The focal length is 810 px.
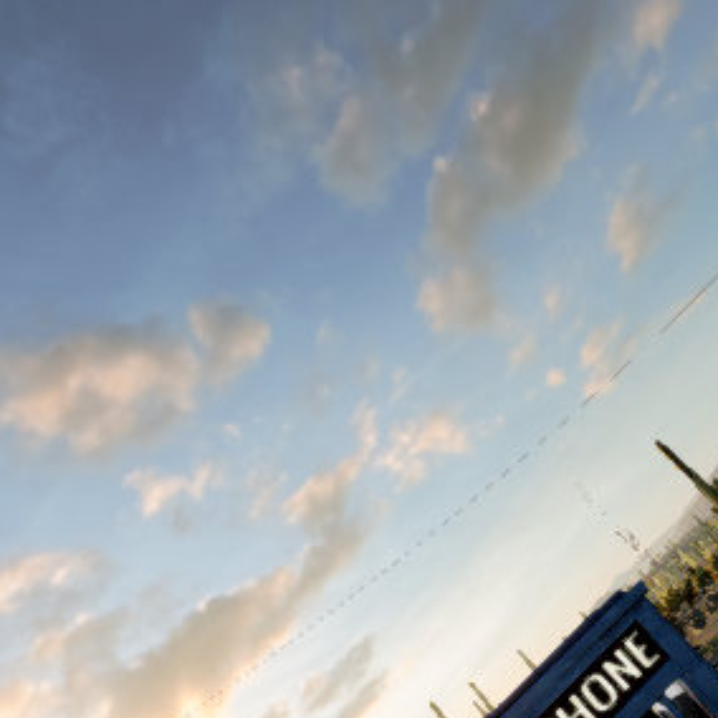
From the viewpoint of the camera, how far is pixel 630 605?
8.62ft

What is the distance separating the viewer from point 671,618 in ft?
192

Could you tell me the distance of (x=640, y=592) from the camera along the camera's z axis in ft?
8.66

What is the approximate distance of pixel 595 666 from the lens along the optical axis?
259 cm
